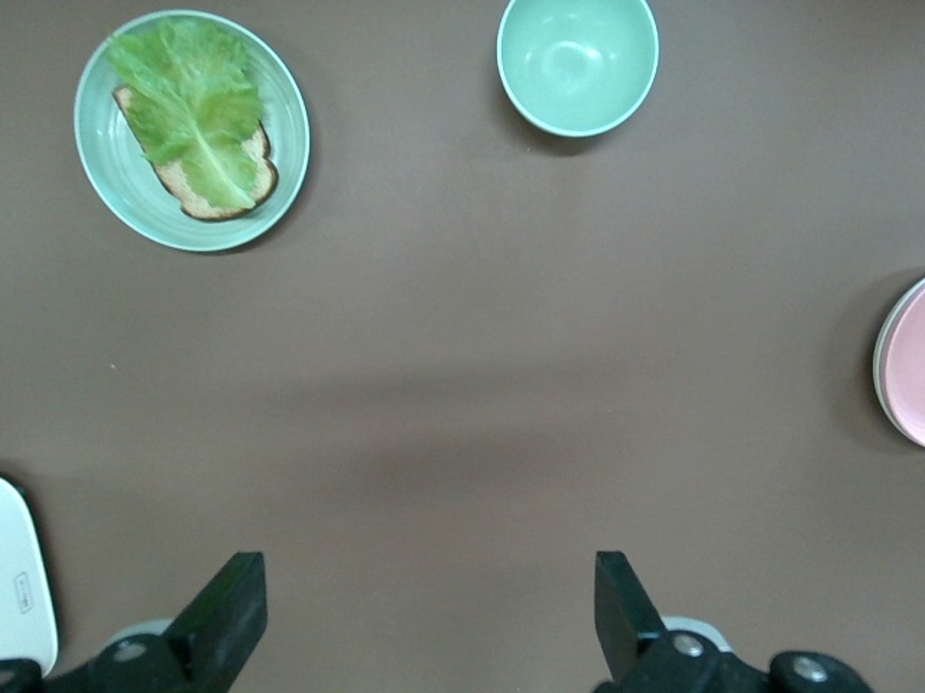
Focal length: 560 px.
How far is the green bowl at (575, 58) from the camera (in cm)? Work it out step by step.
Real size: about 13.3 cm
Opposite edges: (499, 68), (655, 68)
Size in the image = 655 - 499 = 156 px
Distance = focal length * real size / size in the image = 560 * 13.3 / 156 = 47.7 cm
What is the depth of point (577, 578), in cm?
59.0
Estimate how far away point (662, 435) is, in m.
0.568
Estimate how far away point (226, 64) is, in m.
0.471
